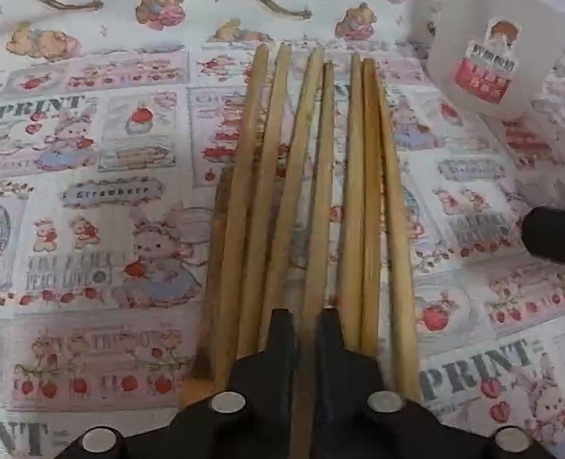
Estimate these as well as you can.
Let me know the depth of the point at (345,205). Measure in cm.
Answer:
Depth: 17.1 centimeters.
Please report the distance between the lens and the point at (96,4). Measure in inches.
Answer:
That's 7.7 inches.
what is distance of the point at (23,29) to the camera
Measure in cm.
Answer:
It's 18.9 centimeters away.
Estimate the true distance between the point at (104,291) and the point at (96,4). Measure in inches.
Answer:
About 6.6 inches, straight-line.
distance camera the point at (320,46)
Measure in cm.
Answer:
25.4 centimeters.
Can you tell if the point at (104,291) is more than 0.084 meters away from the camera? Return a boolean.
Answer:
true
